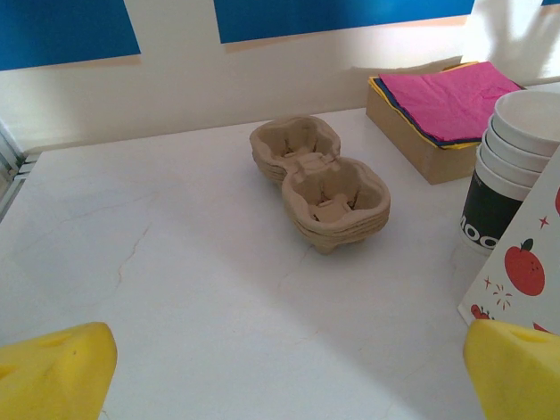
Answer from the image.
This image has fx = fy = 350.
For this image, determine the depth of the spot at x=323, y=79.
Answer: 24.2 inches
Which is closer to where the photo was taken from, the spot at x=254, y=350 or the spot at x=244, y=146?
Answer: The spot at x=254, y=350
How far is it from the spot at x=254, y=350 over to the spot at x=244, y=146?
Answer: 13.1 inches
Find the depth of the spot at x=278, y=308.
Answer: 14.0 inches
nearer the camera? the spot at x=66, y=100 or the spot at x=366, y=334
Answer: The spot at x=366, y=334
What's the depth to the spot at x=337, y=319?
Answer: 13.5 inches
